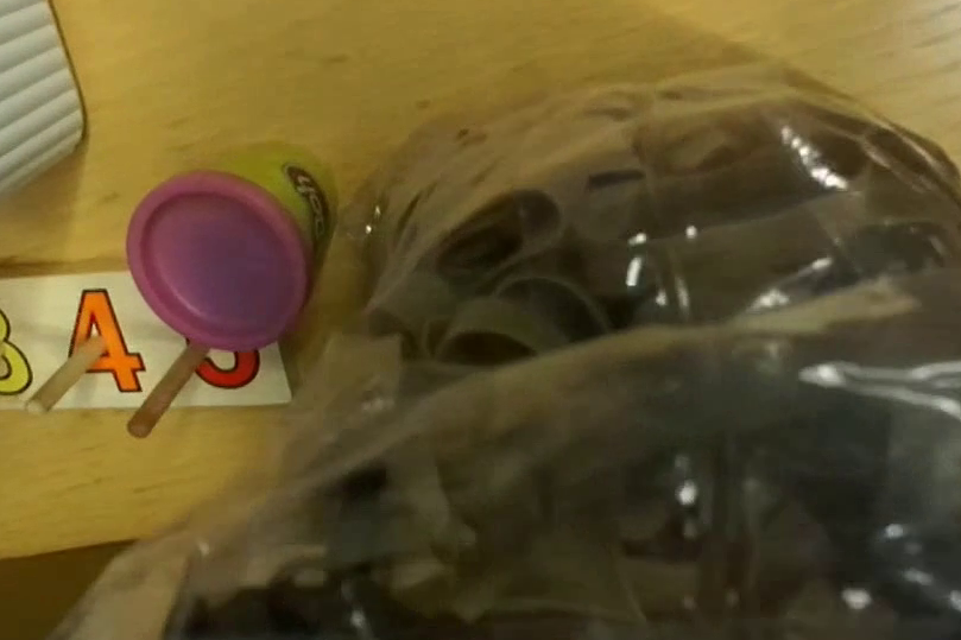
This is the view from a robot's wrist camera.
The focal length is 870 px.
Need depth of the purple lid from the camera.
about 239 mm
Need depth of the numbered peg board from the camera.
about 311 mm
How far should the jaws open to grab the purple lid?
about 51 mm
